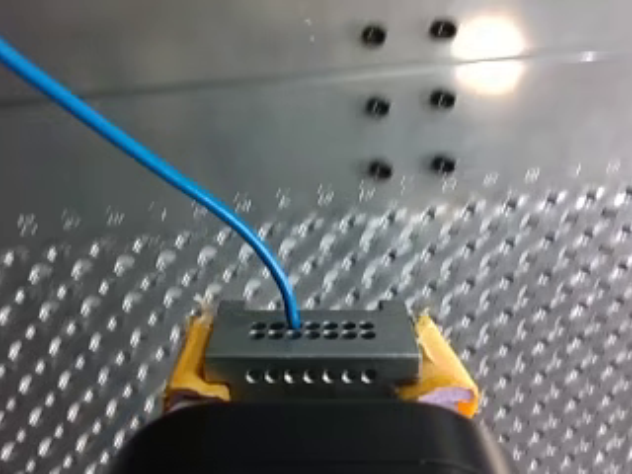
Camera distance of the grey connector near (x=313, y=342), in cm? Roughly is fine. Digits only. 12
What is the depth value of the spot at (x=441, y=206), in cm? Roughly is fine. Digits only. 29
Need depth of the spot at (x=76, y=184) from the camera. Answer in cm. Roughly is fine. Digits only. 27
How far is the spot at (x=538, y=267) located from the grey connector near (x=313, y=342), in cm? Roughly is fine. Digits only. 22
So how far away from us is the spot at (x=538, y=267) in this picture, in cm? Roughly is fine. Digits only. 31
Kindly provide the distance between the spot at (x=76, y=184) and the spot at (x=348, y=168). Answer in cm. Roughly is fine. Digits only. 13
